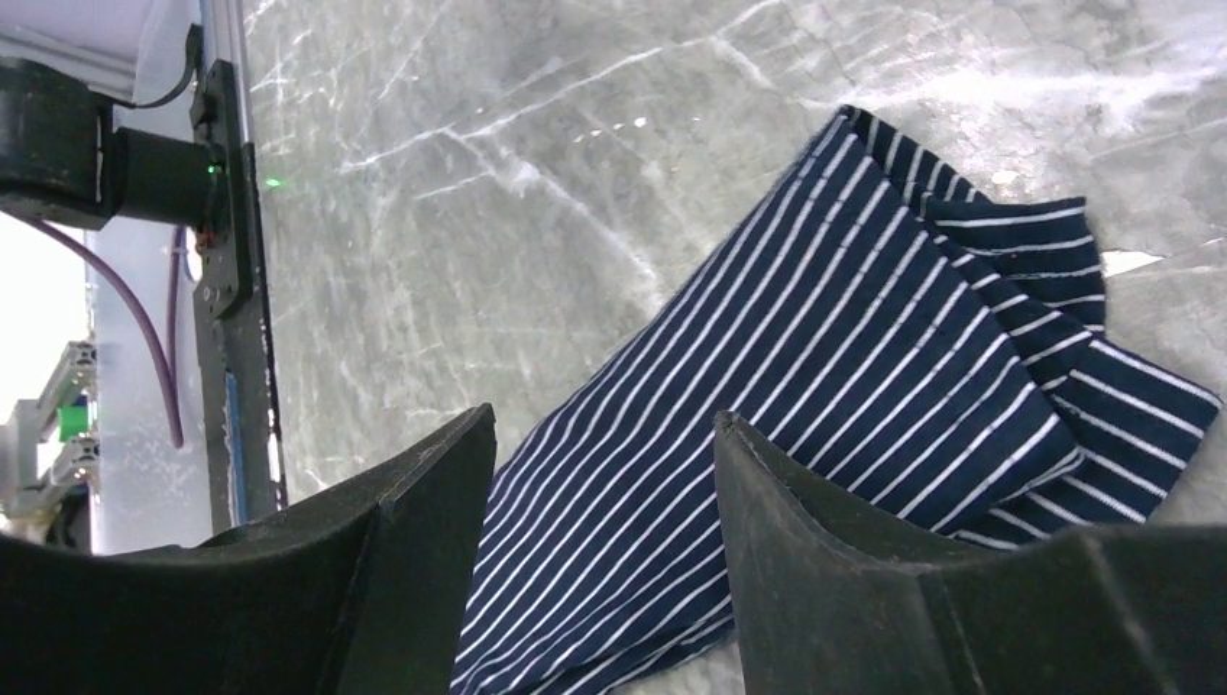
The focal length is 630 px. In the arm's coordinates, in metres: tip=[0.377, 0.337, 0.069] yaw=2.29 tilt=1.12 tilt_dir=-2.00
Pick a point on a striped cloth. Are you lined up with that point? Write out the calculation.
Striped cloth: at (883, 322)
Spot straight below the gripper: (691, 419)
Offset right in the picture ≈ 0.054 m
Offset up in the picture ≈ 0.023 m
Picture right, in the arm's axes = (cos(yaw), sin(yaw)) = (cos(2.29), sin(2.29)) = (-0.659, 0.752)
Picture up, in the arm's axes = (-sin(yaw), cos(yaw)) = (-0.752, -0.659)
Move = offset right × picture right + offset up × picture up = 0.054 × (-0.659, 0.752) + 0.023 × (-0.752, -0.659) = (-0.053, 0.025) m
Goal = tip + move = (0.377, 0.337) + (-0.053, 0.025) = (0.324, 0.362) m
Distance to move = √((-0.053)² + 0.025²) = 0.059 m
Lined up (within 0.02 m)? 0.059 ≥ 0.02, so no
